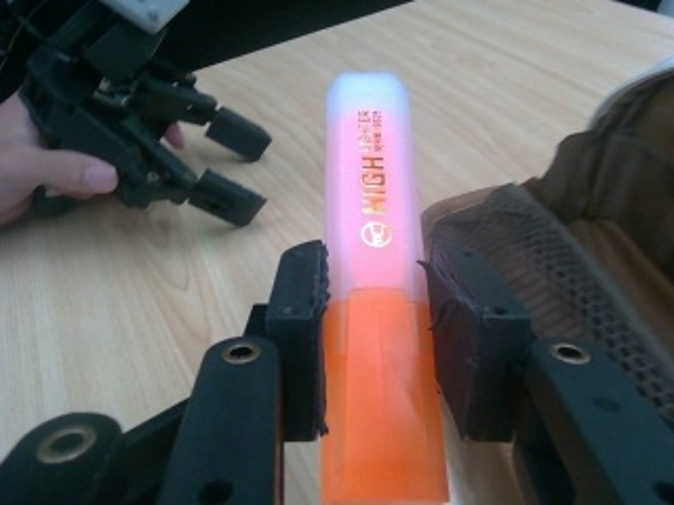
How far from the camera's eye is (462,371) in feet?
0.26

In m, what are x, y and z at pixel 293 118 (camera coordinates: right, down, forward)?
(-0.034, -0.107, 0.366)

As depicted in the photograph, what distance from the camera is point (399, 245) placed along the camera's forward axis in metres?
0.10

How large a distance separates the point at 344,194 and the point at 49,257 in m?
0.24

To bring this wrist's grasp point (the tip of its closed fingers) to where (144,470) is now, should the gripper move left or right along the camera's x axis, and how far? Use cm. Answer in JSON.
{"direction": "left", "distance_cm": 3.5}

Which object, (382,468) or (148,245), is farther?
(148,245)

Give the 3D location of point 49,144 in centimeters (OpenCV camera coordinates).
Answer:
(-15.3, -5.8, 24.2)

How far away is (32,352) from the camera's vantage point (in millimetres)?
233

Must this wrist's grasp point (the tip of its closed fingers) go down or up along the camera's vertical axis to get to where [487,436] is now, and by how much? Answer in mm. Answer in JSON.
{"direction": "down", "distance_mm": 26}

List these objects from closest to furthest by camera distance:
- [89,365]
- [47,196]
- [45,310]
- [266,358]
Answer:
[266,358]
[89,365]
[45,310]
[47,196]

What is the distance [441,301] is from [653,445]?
0.134ft

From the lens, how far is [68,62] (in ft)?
0.74

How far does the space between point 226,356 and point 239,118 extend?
0.27m

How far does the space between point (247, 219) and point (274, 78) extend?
0.649 feet

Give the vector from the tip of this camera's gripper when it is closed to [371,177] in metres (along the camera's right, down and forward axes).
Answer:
(0.000, -0.026, 0.006)

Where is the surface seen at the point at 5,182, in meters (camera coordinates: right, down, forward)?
(-0.176, -0.038, 0.241)

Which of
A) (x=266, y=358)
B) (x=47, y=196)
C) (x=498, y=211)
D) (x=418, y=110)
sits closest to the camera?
(x=266, y=358)

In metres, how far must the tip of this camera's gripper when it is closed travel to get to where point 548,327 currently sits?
0.08

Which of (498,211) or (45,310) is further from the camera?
(45,310)

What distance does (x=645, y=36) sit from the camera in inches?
16.07

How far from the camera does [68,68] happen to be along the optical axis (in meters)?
0.23

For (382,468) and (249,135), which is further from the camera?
(249,135)

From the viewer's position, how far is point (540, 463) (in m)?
0.07

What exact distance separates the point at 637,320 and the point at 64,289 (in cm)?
27.7

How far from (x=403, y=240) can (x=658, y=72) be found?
0.467 feet

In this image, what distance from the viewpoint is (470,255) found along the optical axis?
95mm

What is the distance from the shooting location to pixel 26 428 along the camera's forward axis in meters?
0.20
